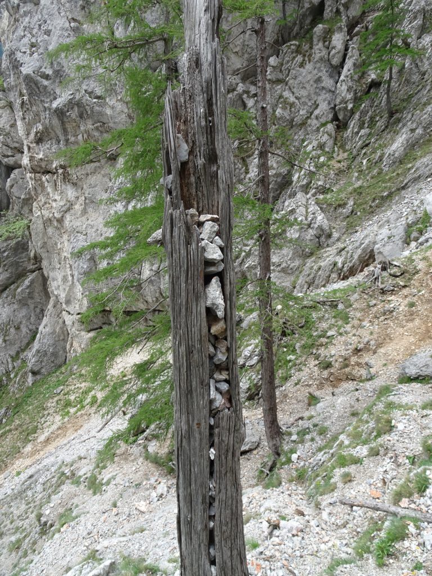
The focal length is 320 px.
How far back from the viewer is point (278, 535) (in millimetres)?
4199

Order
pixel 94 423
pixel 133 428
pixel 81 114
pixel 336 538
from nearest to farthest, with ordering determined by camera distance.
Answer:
pixel 336 538 → pixel 133 428 → pixel 94 423 → pixel 81 114

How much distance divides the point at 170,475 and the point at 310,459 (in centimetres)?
335

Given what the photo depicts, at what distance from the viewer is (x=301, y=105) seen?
18062 mm

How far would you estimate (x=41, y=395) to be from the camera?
58.0 ft

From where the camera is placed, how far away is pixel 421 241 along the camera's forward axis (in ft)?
31.9

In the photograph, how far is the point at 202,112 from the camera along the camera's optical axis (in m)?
2.47

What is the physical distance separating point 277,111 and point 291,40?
16.2ft

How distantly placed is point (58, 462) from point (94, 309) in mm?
8091

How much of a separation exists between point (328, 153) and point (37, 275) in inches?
821

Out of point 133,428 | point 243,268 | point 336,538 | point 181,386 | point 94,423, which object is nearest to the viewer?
point 181,386

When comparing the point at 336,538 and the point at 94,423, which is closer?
the point at 336,538

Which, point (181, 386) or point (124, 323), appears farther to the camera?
point (124, 323)

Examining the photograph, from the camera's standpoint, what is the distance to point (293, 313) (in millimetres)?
5684

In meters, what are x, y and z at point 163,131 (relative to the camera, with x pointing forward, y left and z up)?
(2.51, 0.41, 1.24)

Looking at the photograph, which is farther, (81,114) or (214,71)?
(81,114)

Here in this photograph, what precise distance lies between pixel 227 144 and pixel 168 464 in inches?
290

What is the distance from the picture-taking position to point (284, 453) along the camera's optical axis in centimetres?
638

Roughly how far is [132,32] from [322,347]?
8244 millimetres

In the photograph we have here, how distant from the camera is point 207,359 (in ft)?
8.06

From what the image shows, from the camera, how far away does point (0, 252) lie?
73.4 ft

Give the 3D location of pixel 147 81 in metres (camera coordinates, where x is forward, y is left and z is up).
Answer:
(5.58, 1.22, 3.65)

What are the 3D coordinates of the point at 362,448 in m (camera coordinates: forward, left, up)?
(4.99, -2.32, -2.53)
